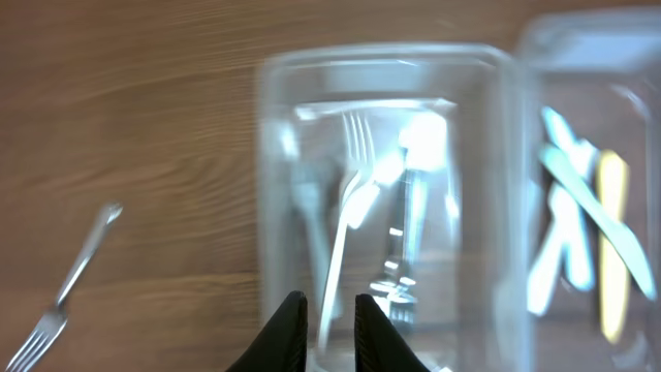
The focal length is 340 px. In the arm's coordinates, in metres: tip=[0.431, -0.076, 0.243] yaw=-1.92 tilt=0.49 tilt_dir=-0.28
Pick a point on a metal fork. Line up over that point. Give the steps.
Metal fork: at (52, 323)
Going straight down, the gripper lands at: (339, 229)
Error right in the image ≈ -0.306 m
Error up in the image ≈ -0.106 m
Image right, in the arm's axes = (cos(yaw), sin(yaw)) = (cos(-1.92), sin(-1.92)) = (-0.342, -0.940)
Image up, in the arm's axes = (-sin(yaw), cos(yaw)) = (0.940, -0.342)
Move = error right × image right + error up × image up = -0.306 × (-0.342, -0.940) + (-0.106) × (0.940, -0.342) = (0.005, 0.324) m
Target = tip + move = (0.431, -0.076) + (0.005, 0.324) = (0.436, 0.248) m
Distance to move = √(0.005² + 0.324²) = 0.324 m
Lined up before moving (within 0.02 m)? 0.324 ≥ 0.02, so no
